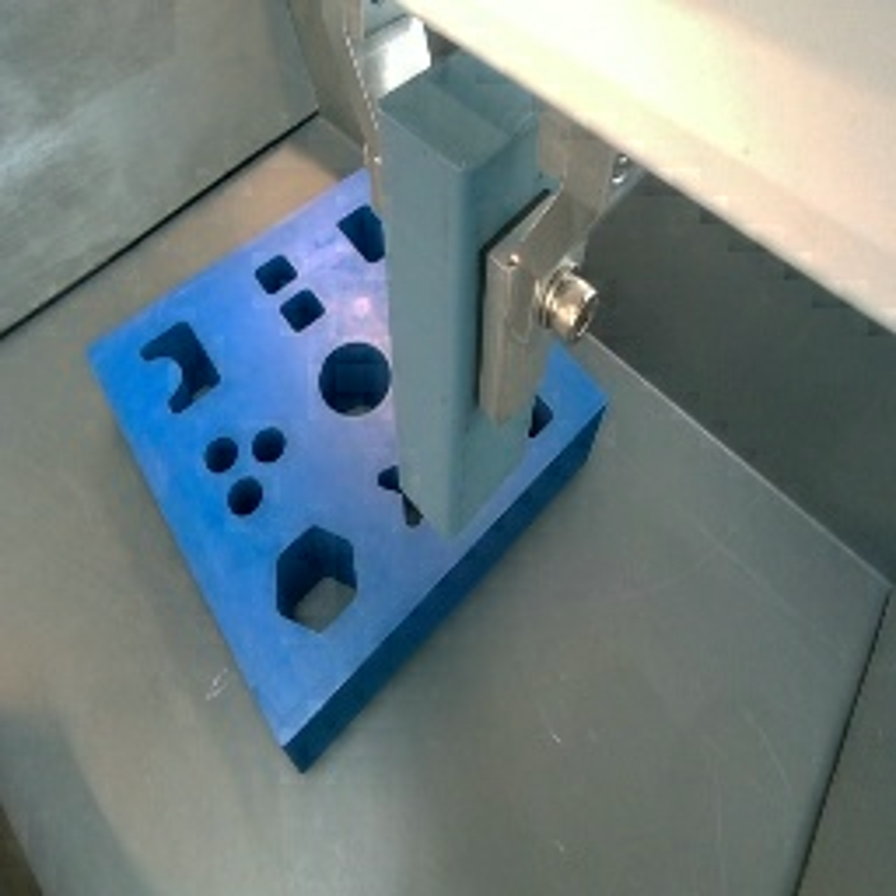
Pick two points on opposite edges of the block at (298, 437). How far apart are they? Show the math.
True span ≈ 23.9 cm
Edges: (154, 306), (467, 592)
Span in the image = √((467 - 154)² + (592 - 306)²) = 424 px
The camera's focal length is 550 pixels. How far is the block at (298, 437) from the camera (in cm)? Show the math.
Depth = focal length × true span / span in the image = 550 × 23.9 / 424 = 31.0 cm
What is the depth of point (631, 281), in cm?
37.8
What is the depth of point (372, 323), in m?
0.347
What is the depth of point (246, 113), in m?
0.483
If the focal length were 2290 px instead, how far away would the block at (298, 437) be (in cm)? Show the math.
Depth = focal length × true span / span in the image = 2290 × 23.9 / 424 = 129.1 cm
